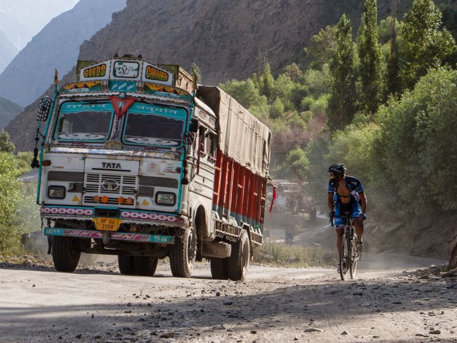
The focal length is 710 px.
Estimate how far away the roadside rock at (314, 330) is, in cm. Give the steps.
Edge pixels: (303, 331), (322, 330)
Real span ≈ 18.6 cm
Span in pixels = √((322 − 303)² + (331 − 330)²) = 19 px
Depth = focal length × real span / span in pixels = 710 × 18.6 / 19 = 695.1 cm
